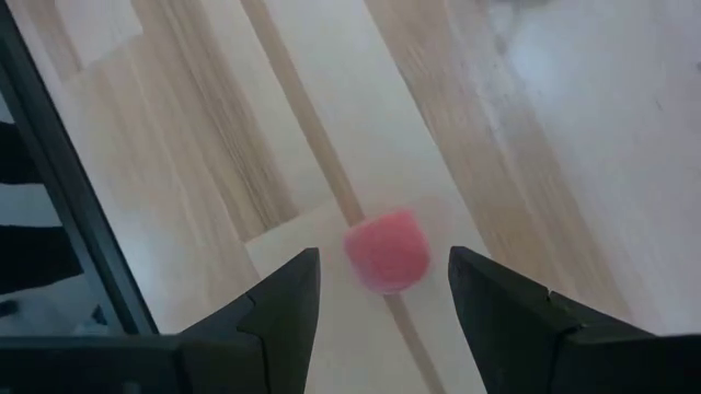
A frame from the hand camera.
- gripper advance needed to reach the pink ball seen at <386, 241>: 2.2 cm
